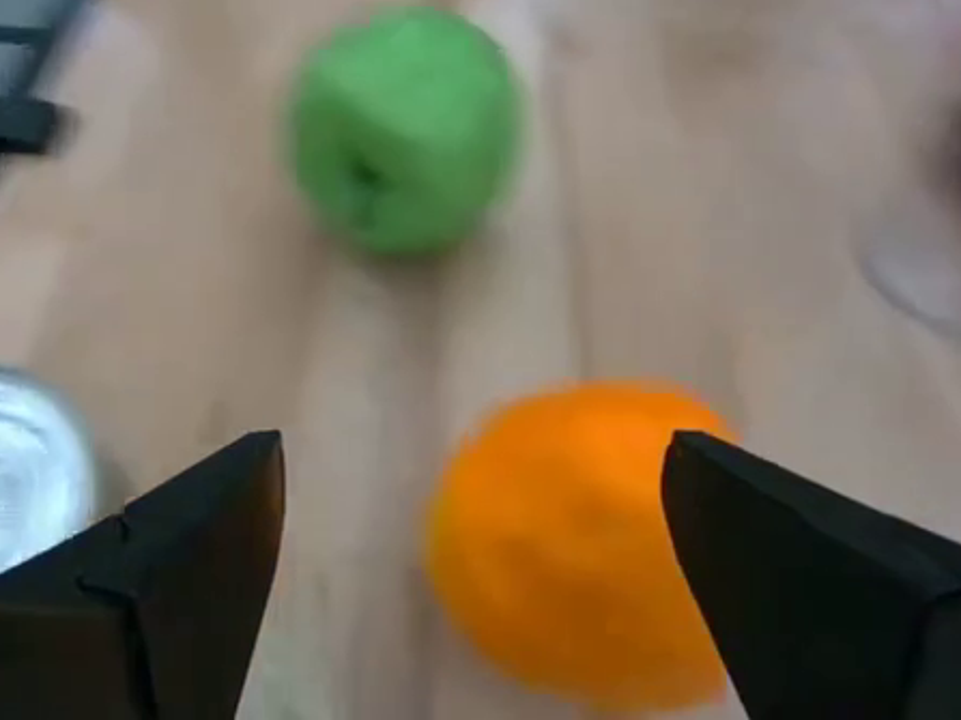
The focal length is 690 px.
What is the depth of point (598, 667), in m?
0.124
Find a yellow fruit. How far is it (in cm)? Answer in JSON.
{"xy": [555, 572], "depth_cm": 12.5}
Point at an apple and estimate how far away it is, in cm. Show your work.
Position in the image: (407, 89)
Edge pixels: (404, 7), (404, 254)
Apparent size = 254 - 7 = 247 px
Actual size: about 7.4 cm
Distance = focal length * actual size / apparent size = 690 * 7.4 / 247 = 20.7 cm
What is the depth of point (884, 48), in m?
0.307
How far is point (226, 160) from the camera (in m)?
0.265
